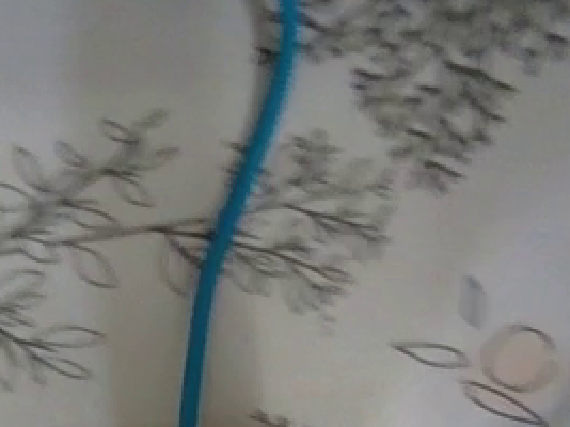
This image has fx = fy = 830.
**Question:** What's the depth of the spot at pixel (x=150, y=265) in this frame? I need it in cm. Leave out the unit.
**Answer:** 8

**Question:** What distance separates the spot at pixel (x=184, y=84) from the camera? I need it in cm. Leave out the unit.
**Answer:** 8

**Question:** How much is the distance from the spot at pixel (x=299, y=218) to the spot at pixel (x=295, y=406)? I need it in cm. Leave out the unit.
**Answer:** 2

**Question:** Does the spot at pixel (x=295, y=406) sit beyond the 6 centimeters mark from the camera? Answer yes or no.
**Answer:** Yes.

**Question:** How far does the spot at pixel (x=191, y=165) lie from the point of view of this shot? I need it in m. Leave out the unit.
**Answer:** 0.08

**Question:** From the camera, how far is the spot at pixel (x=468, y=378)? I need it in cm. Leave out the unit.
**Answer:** 9

